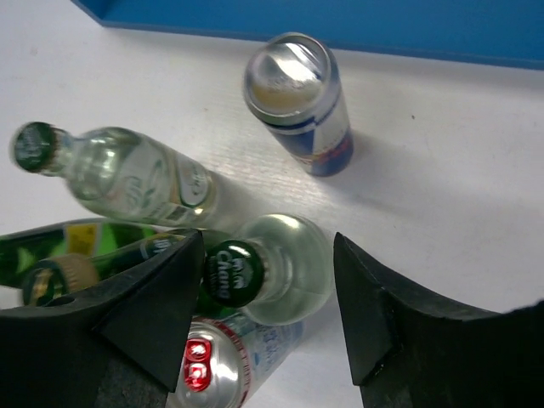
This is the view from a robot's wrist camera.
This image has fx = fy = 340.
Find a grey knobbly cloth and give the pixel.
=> I'd need a view that shows the grey knobbly cloth, and this one doesn't.
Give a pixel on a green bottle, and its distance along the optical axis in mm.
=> (93, 246), 231 mm
